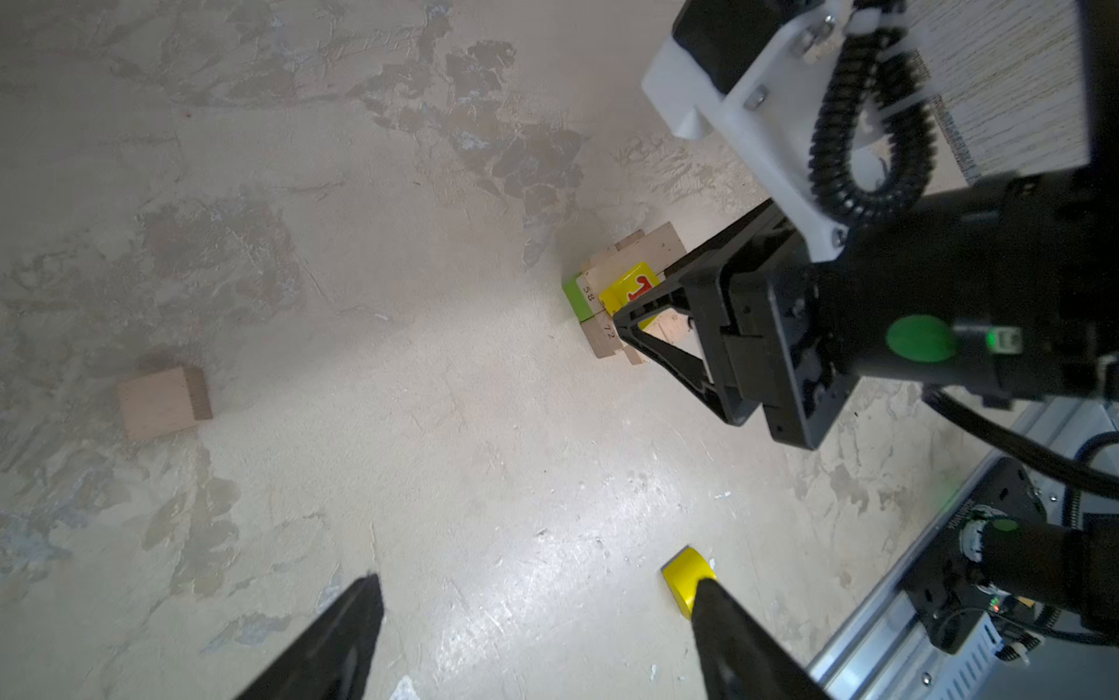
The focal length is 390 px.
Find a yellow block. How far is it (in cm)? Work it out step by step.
Pixel: (685, 570)
Edges: (674, 595), (708, 565)
Span in the image = √((708 − 674)² + (595 − 565)²) = 45 px
Actual span ≈ 3.2 cm
Depth = focal length × actual span / span in the image = 390 × 3.2 / 45 = 27.7 cm
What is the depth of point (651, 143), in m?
0.34
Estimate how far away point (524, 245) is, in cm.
29.4
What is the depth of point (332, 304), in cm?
25.2
